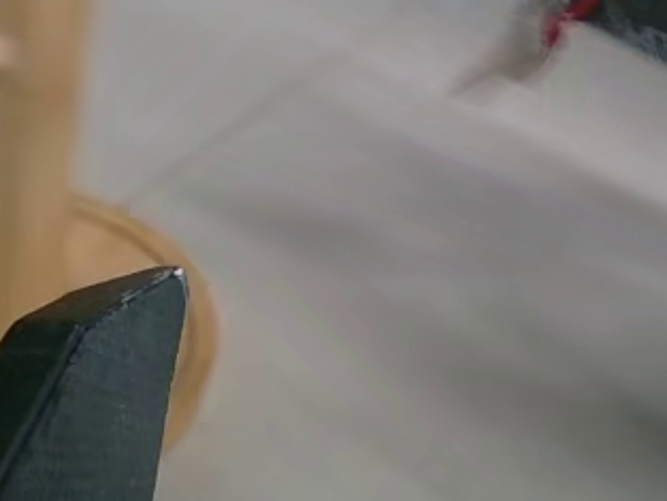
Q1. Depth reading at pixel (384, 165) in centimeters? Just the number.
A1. 40.8

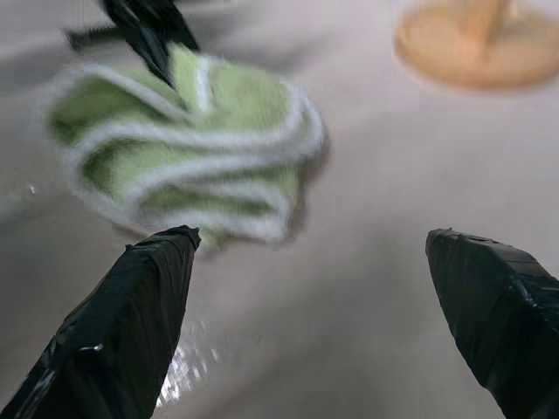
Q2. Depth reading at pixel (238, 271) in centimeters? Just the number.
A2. 16.0

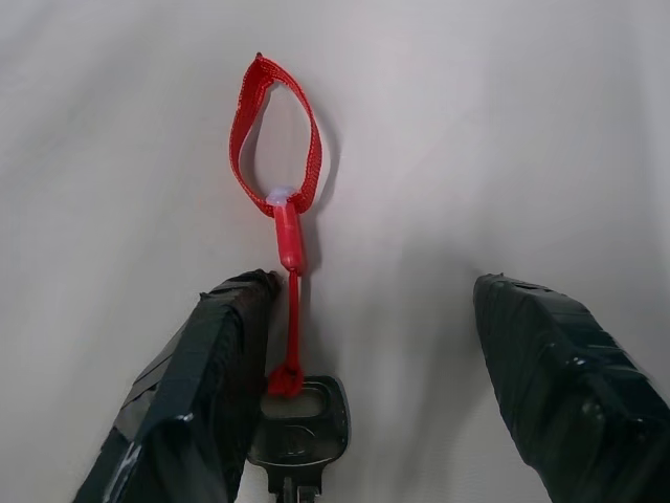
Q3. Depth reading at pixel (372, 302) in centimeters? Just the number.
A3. 10.3

